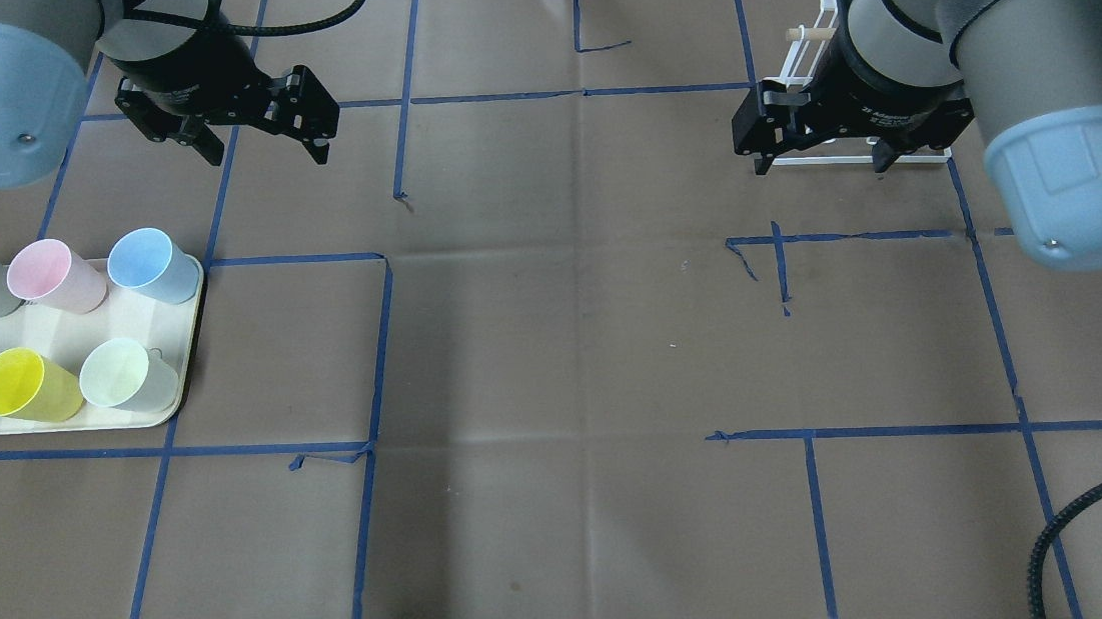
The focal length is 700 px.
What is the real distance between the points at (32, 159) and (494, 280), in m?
0.589
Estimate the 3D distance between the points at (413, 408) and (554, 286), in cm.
22.0
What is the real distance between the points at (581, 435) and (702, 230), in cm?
29.8
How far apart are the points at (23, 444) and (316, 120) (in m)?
0.634
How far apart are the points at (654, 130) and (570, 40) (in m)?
0.202
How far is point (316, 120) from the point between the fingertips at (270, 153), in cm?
9.7
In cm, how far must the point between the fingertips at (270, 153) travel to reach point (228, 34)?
15.0
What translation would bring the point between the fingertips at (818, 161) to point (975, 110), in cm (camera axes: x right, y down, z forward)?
-3.4, 1.7, -26.8
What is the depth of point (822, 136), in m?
0.468
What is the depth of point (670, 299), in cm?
85.0
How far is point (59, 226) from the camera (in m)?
0.945
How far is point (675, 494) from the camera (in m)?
0.758
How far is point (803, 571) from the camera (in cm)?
71.8
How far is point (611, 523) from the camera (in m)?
0.747
